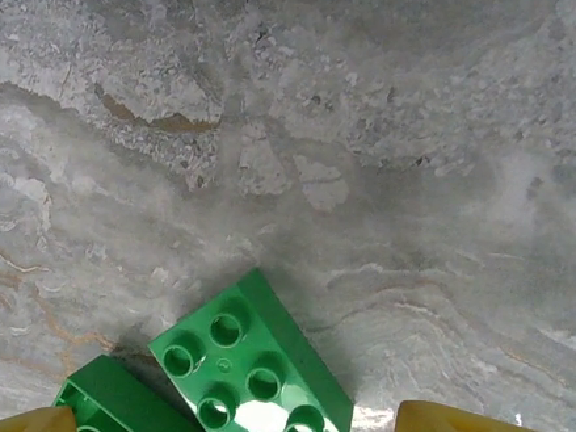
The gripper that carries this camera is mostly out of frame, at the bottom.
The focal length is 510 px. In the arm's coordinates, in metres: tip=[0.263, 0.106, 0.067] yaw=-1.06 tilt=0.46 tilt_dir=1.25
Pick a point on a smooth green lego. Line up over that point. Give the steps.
Smooth green lego: at (260, 389)
Going straight down, the gripper lands at: (280, 365)
Error right in the image ≈ -0.005 m
Error up in the image ≈ -0.006 m
Image right, in the arm's axes = (cos(yaw), sin(yaw)) = (cos(-1.06), sin(-1.06)) = (0.489, -0.872)
Image up, in the arm's axes = (-sin(yaw), cos(yaw)) = (0.872, 0.489)
Move = error right × image right + error up × image up = -0.005 × (0.489, -0.872) + (-0.006) × (0.872, 0.489) = (-0.008, 0.001) m
Goal = tip + move = (0.263, 0.106) + (-0.008, 0.001) = (0.255, 0.107) m
Length of the move = √((-0.008)² + 0.001²) = 0.008 m
Lined up to begin with (within 0.02 m)? 0.008 < 0.02, so yes
